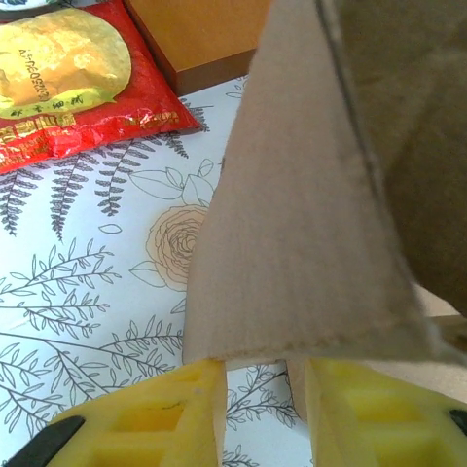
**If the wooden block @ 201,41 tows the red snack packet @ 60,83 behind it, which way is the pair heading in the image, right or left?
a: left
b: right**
b

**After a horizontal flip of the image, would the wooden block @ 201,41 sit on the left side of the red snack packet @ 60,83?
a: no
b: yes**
b

